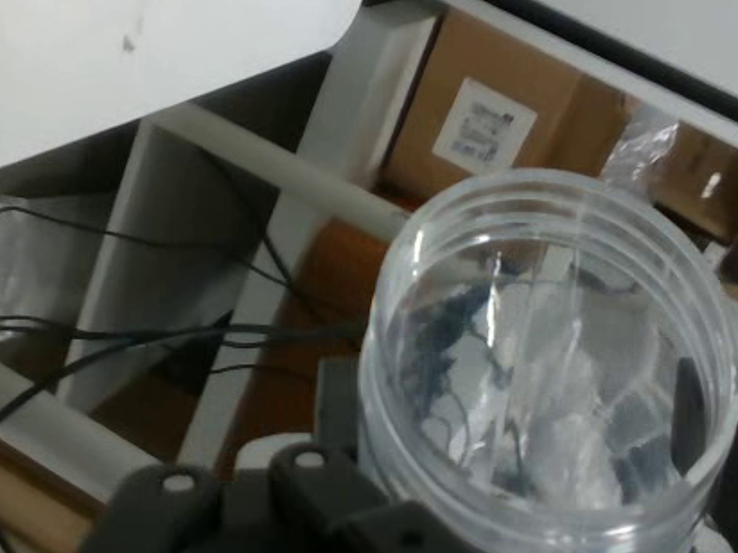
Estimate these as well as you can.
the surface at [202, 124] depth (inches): 45.5
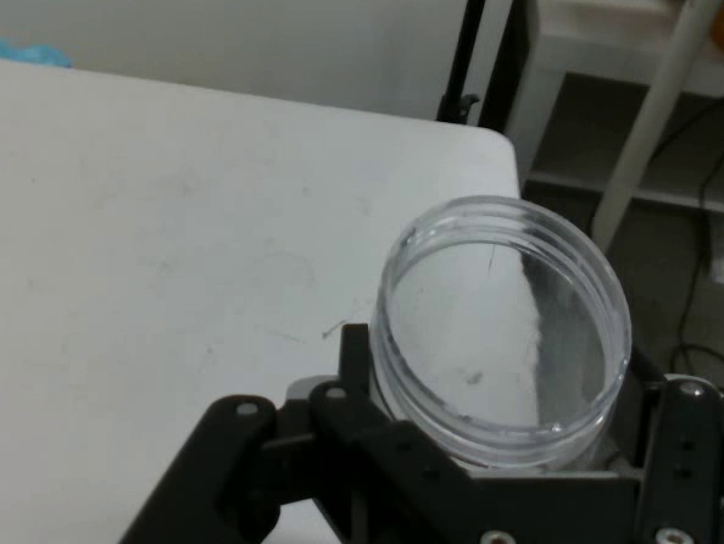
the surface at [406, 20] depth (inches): 39.0
